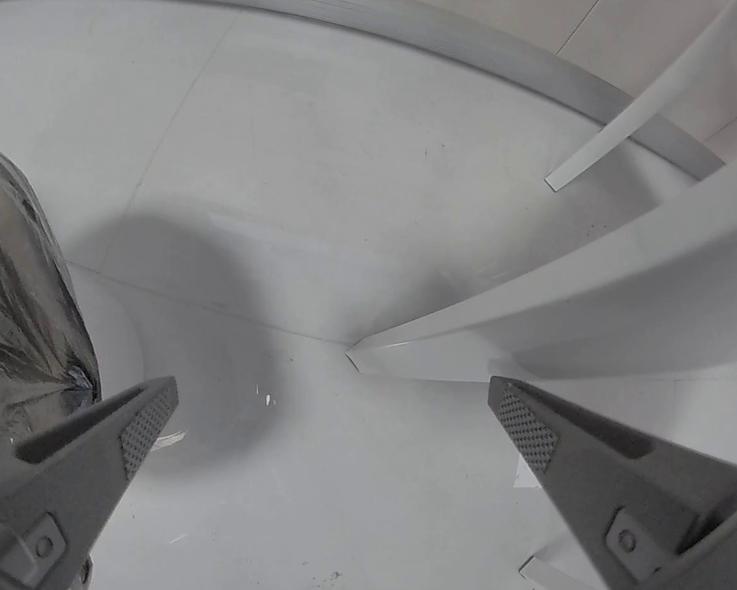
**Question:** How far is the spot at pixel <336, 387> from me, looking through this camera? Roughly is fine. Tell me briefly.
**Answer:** About 32 centimeters from the camera.

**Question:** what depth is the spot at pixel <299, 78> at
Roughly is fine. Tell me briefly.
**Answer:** Maybe 37 centimeters.

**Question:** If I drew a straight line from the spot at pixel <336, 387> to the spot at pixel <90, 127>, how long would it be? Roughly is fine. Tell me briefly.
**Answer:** approx 43 centimeters

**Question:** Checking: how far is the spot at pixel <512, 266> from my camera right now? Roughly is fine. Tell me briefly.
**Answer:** Estimated at 39 centimeters.

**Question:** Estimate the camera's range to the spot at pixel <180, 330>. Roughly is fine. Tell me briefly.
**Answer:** Around 29 centimeters.

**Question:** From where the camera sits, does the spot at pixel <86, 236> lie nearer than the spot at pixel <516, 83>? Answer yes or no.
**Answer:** yes

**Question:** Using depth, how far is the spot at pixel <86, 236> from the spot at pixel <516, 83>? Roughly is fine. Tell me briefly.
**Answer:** 67 centimeters

